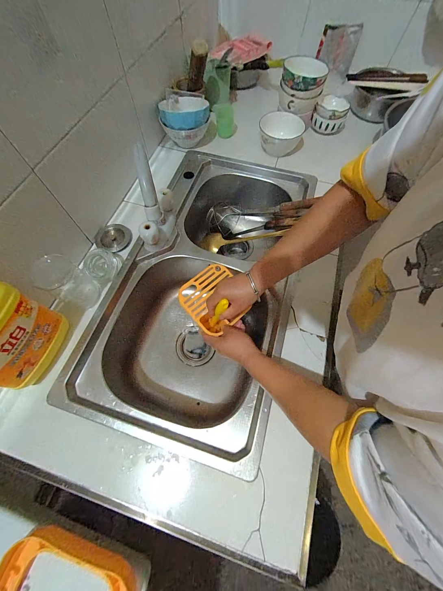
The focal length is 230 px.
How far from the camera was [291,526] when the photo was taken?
37.8cm

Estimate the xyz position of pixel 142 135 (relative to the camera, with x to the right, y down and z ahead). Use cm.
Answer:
(-23.3, -47.3, 69.0)

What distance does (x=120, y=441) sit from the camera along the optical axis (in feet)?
1.341

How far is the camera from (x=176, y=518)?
0.371 m

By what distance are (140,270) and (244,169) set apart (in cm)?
43.6

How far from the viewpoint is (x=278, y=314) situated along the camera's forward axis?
0.525 meters

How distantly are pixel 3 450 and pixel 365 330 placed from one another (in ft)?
1.958

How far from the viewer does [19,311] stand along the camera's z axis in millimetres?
364

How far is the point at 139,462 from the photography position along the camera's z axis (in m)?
0.399

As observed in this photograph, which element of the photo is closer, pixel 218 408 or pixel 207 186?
pixel 218 408

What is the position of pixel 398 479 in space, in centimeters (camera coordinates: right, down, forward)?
(15.1, 15.8, 19.9)

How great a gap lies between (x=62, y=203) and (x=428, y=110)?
0.738m

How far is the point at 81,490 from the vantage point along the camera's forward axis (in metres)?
0.383

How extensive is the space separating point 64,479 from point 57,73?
839mm

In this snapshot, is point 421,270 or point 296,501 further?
point 296,501

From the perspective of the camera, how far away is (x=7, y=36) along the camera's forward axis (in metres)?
0.461

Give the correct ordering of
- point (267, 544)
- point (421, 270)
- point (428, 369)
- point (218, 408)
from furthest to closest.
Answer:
1. point (218, 408)
2. point (267, 544)
3. point (421, 270)
4. point (428, 369)

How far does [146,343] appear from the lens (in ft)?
2.148

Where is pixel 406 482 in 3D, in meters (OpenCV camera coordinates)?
(0.154, 0.155, 0.193)

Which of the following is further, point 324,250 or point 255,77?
point 255,77

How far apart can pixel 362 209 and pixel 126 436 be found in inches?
21.01

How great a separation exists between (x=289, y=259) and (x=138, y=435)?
16.04 inches

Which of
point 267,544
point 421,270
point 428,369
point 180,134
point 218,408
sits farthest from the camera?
point 180,134
